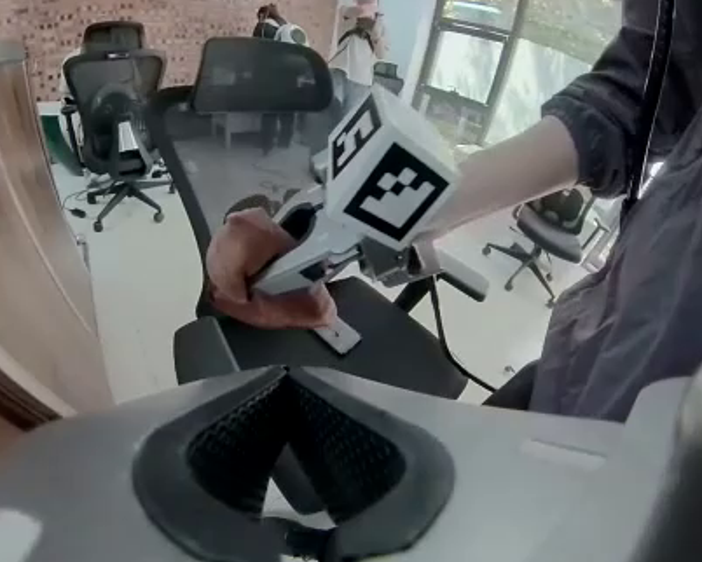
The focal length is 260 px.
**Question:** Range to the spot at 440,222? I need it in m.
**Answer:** 0.220 metres

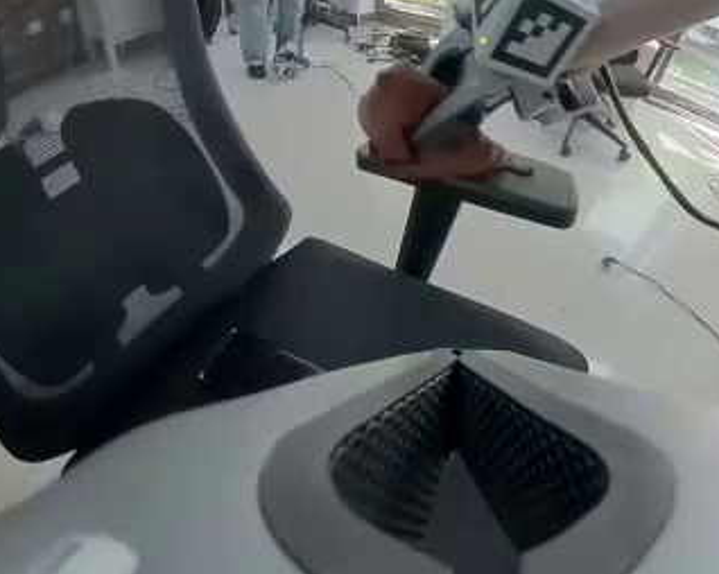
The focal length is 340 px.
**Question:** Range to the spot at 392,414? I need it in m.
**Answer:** 0.088 metres

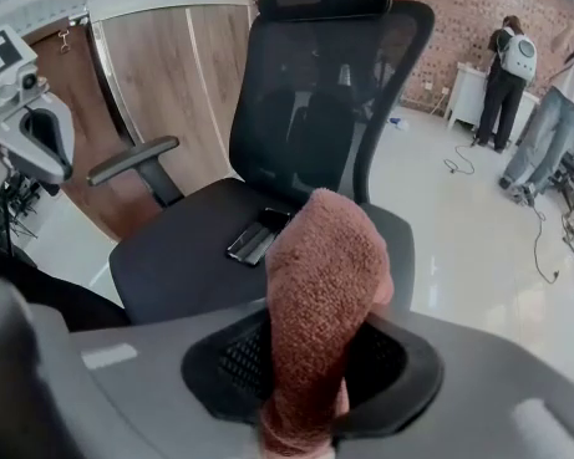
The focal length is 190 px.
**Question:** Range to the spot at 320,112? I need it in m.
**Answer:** 0.377 metres

